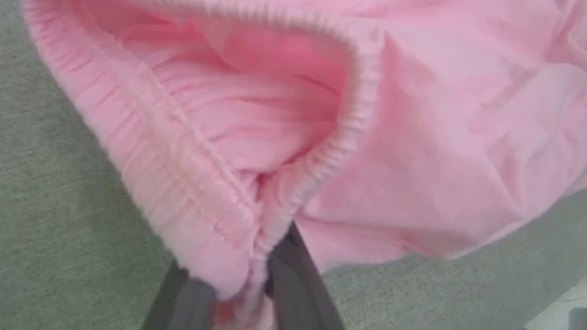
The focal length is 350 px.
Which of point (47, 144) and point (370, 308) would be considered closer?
point (47, 144)

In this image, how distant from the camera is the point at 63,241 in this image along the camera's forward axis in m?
0.109

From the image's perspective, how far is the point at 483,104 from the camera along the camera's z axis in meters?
0.197

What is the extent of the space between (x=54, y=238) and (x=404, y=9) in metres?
0.191

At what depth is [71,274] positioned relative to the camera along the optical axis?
109 millimetres

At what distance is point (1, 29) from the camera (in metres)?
0.110

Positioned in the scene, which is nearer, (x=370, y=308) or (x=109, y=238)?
(x=109, y=238)

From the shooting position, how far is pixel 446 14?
0.206 metres

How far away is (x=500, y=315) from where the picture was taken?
0.213 meters

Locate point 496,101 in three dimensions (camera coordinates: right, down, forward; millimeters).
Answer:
(102, -33, 200)

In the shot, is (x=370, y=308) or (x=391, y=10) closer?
(x=370, y=308)

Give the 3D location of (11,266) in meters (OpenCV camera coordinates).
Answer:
(-0.091, 0.033, 0.100)

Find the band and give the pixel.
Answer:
[144, 137]

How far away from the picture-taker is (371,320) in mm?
168

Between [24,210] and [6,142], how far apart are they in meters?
0.024

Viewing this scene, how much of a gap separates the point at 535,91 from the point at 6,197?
24.9cm

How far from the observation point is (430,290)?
18.7 cm
